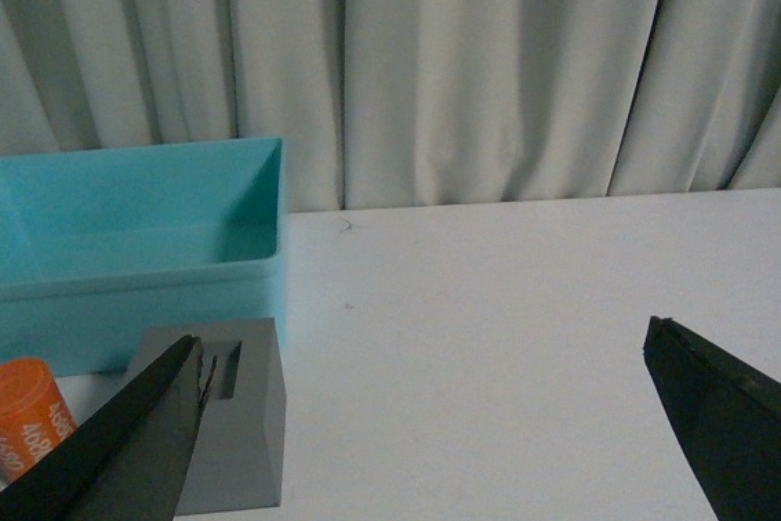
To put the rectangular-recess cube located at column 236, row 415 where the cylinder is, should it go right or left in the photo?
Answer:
left
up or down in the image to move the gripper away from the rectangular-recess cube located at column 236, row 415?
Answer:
up
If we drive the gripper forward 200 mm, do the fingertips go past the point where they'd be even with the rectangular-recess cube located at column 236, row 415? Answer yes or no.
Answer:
yes
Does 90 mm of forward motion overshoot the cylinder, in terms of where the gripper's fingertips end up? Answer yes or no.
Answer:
no
